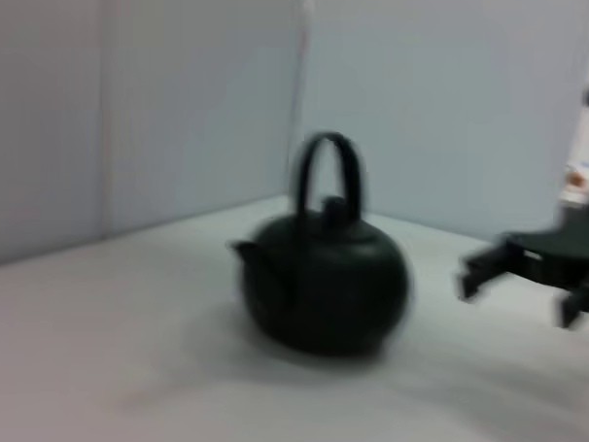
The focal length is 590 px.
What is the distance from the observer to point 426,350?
46.5 centimetres

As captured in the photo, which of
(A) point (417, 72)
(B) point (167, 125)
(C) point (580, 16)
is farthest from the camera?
(A) point (417, 72)

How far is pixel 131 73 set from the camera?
0.60 metres

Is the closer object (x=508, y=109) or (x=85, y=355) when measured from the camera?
(x=85, y=355)

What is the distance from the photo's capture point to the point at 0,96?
0.48 meters

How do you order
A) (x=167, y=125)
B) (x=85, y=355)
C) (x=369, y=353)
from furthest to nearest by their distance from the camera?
(x=167, y=125) > (x=369, y=353) > (x=85, y=355)

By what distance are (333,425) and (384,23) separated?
0.64 meters

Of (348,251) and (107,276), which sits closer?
(348,251)

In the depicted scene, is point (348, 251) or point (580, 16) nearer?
point (348, 251)

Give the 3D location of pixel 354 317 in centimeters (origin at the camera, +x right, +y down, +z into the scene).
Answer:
(4.1, 6.6, 40.8)

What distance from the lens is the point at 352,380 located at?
0.40 m

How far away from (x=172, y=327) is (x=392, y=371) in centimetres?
16.4

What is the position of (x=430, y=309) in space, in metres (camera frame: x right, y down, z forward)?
(0.125, 0.082, 0.553)

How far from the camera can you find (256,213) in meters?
0.81

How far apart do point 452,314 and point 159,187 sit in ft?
1.15

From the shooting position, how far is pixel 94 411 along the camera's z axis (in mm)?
333

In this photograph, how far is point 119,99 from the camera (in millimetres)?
597

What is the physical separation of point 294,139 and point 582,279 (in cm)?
61.1

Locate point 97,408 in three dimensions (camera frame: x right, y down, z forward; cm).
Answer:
(-11.1, 10.6, 33.5)

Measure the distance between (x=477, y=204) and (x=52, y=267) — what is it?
573 mm

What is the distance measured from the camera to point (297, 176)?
1.359 feet

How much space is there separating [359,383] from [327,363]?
3.0 centimetres

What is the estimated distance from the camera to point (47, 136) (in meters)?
0.53
